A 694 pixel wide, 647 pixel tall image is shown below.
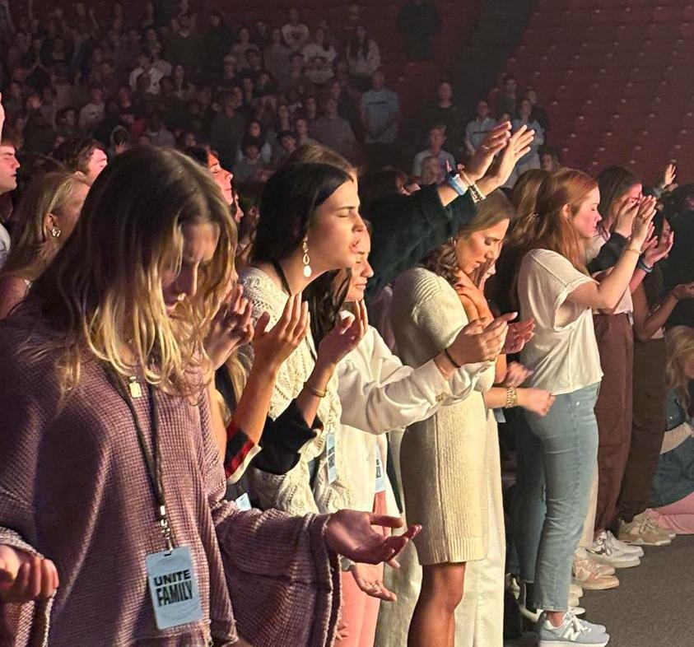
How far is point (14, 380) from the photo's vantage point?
178 centimetres

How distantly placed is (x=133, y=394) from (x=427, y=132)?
750 cm

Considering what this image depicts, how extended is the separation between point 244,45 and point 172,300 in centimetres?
795

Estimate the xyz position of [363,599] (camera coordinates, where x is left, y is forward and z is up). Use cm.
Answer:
(-4, 309, -66)

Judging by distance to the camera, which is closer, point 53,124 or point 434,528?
point 434,528

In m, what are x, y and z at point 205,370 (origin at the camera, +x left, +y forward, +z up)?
(0.22, 2.03, -0.07)

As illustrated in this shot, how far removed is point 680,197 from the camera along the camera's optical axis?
8.01 meters

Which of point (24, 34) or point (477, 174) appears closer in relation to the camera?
point (477, 174)

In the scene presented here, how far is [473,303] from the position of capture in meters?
3.96

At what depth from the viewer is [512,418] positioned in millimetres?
6039

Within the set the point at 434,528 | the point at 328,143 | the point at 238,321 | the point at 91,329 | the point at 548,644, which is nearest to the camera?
the point at 91,329

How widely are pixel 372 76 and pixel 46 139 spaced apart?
239 centimetres

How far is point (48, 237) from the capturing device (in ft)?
9.91

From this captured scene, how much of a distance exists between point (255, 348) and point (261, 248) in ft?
1.80

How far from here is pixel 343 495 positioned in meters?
2.90

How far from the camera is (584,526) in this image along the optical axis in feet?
18.7

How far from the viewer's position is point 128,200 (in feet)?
6.07

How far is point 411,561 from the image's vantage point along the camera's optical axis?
3793 mm

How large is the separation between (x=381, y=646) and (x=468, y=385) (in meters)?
0.91

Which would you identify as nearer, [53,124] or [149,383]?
[149,383]

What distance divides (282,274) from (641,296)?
4165mm

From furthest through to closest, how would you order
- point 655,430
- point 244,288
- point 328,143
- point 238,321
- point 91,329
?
point 328,143 > point 655,430 > point 244,288 > point 238,321 > point 91,329

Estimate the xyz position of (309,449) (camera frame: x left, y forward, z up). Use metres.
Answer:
(0.08, 2.78, -0.27)
